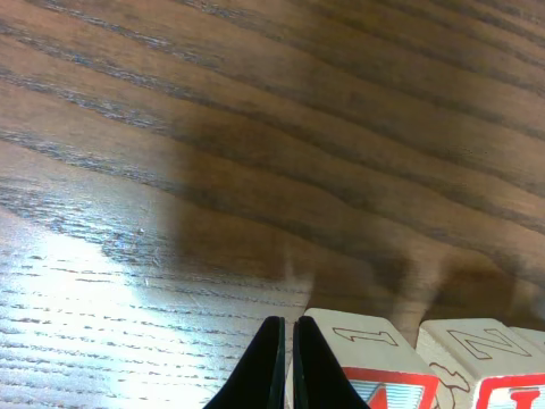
Question: The surface at <450, 38> is how far from the surface at <496, 284> (centimetres)? A rough figure will do.
Answer: 8 cm

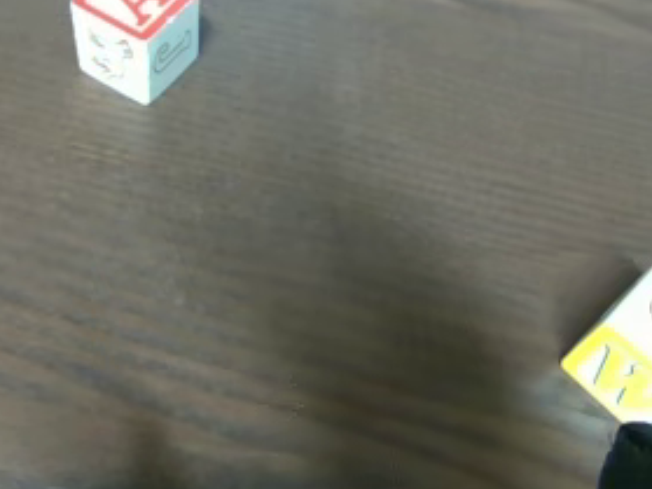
Question: The surface at <202, 270> is how far from the surface at <162, 338> (centimetres)? A rough figure will do.
Answer: 2 cm

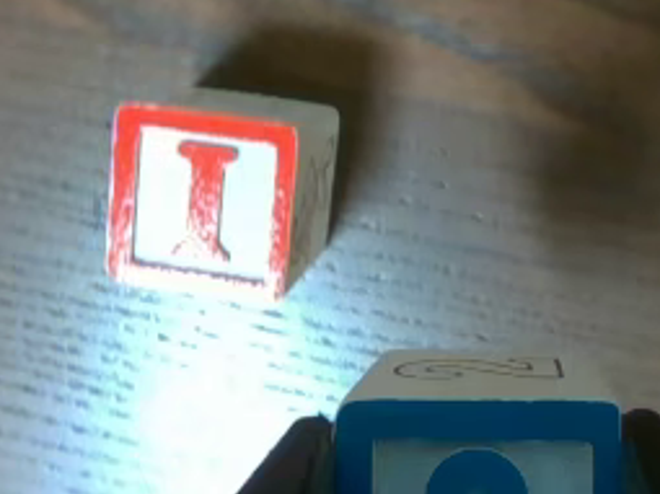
Question: The surface at <449, 296> is how far from the surface at <286, 234> (centimetres)? A rough figure will do.
Answer: 4 cm

